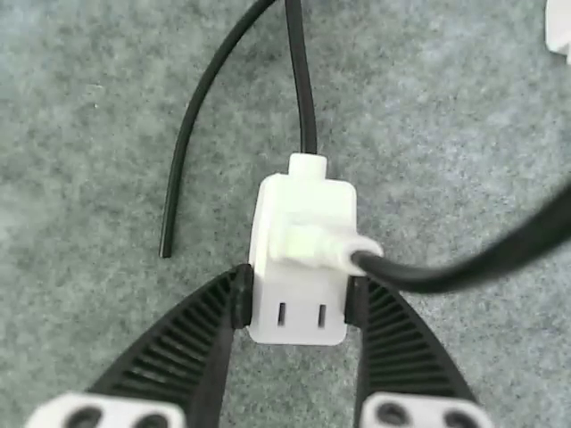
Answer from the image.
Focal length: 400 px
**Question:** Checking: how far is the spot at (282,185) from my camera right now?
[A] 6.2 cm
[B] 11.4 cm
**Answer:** B

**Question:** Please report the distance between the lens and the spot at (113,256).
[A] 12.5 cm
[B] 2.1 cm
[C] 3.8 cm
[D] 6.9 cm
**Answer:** A

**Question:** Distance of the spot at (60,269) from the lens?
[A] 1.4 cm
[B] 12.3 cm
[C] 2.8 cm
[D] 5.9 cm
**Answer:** B

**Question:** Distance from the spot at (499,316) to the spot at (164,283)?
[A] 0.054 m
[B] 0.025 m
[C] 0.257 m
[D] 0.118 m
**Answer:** D

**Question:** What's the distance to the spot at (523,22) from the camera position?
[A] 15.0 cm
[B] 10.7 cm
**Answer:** A

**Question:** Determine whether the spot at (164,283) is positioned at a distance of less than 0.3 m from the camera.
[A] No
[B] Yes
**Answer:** B

